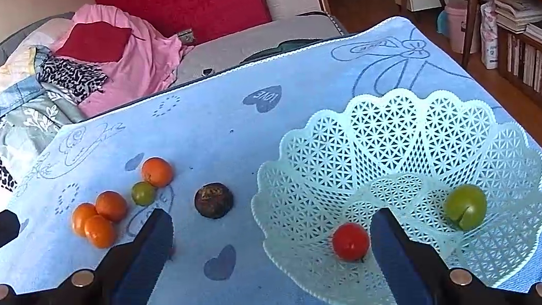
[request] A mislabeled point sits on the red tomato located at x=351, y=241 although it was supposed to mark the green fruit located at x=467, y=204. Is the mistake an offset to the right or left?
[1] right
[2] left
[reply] [2]
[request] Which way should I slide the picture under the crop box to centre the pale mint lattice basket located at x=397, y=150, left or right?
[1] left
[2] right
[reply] [1]
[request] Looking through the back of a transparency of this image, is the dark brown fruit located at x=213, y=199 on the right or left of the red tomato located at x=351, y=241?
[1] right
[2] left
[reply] [1]
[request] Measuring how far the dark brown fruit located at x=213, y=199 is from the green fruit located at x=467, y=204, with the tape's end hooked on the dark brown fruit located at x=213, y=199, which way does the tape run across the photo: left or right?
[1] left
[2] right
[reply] [2]
